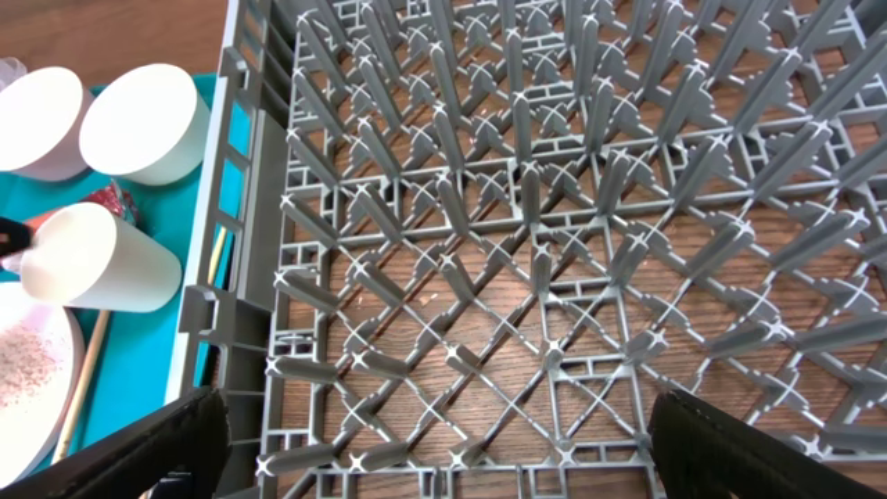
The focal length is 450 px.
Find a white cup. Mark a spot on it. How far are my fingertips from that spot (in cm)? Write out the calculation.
Where the fingertips would meet: pixel (438, 413), depth ~ 9.5 cm
White cup: pixel (97, 265), depth ~ 31.2 cm
Ahead = object depth - fingertip depth = 31.2 - 9.5 = 21.7 cm
Right of the fingertips ~ -24.0 cm
Down from the fingertips ~ -2.2 cm
Straight-line distance = sqrt(ahead**2 + right**2 + down**2) = sqrt(21.7**2 + (-24.0)**2 + (-2.2)**2) = 32.4 cm
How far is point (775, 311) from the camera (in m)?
0.28
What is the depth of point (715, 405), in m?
0.29
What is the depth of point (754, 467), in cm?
6.5
